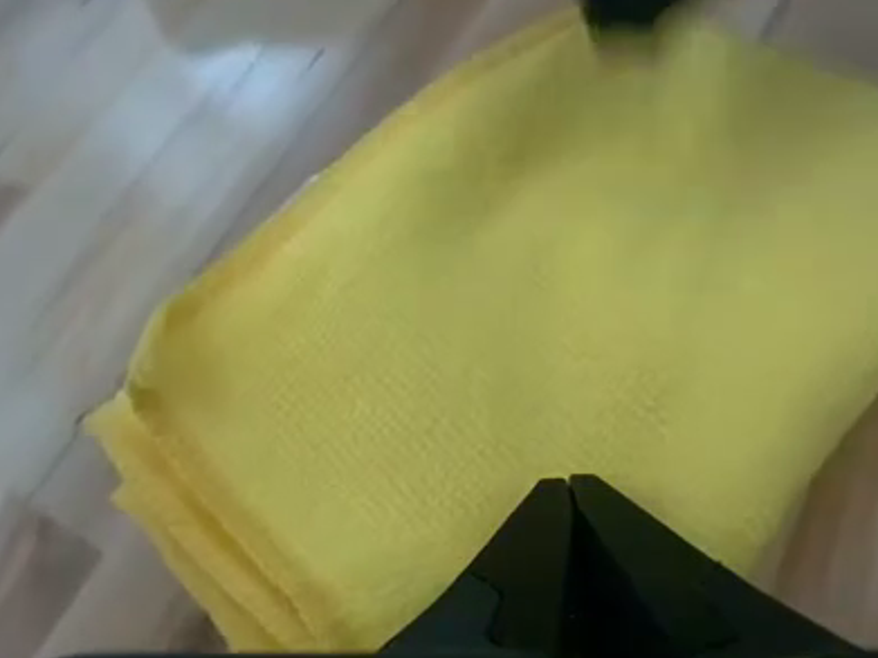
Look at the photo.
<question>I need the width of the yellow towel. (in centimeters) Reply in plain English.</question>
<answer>Around 15.4 cm across.</answer>
